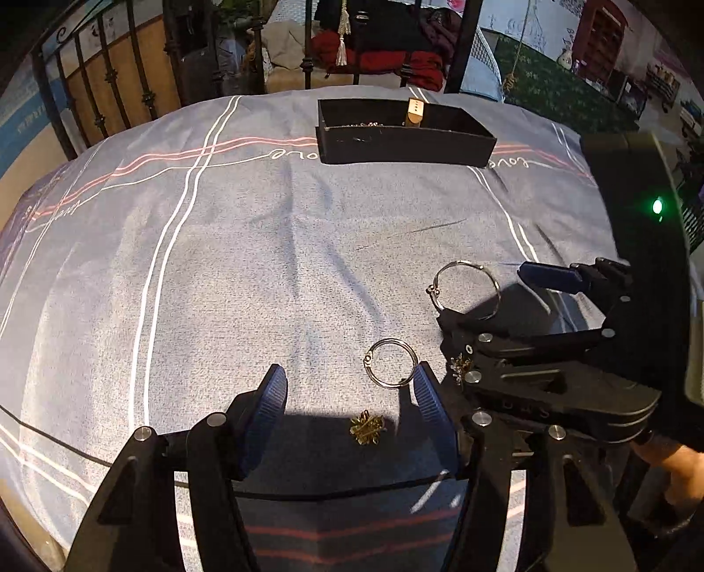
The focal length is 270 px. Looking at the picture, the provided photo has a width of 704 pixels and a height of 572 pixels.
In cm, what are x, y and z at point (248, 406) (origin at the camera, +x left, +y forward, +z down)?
(3.6, 8.4, 3.8)

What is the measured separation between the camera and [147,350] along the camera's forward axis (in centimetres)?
13.6

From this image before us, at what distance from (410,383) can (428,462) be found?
0.045m

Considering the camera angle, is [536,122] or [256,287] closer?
[256,287]

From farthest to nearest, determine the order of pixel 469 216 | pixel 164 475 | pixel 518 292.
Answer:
pixel 469 216 > pixel 518 292 > pixel 164 475

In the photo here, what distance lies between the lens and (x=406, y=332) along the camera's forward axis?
158 mm

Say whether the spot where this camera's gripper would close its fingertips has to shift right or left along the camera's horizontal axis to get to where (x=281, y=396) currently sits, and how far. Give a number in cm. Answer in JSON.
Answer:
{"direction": "left", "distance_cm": 3.0}

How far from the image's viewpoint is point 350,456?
0.118m

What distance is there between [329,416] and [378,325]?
2.36 inches

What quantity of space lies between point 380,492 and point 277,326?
0.108m

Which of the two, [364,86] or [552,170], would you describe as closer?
[552,170]

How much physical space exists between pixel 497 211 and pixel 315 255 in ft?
0.600

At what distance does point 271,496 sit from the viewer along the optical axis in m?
0.101

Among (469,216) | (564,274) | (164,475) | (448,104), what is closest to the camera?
(164,475)

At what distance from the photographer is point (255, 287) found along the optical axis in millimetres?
166

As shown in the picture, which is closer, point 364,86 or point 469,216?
point 469,216

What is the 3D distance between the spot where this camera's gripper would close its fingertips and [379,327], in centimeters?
3.7

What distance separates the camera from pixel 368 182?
237 millimetres

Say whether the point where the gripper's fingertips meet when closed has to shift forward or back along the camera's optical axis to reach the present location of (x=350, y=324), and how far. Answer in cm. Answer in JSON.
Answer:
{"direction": "forward", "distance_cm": 2.8}

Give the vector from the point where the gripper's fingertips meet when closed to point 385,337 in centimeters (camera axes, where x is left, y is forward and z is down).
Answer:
(-2.0, 2.5, -1.1)

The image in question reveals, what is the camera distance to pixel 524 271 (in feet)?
0.576

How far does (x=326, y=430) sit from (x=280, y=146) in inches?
10.91

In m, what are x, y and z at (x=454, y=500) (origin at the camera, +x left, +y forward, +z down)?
(-0.053, 0.103, 0.105)

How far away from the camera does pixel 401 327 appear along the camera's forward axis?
0.160 m

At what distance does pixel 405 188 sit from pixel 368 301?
131 millimetres

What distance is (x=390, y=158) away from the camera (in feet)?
0.833

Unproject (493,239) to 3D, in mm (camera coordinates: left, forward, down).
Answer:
(-122, 207, -50)
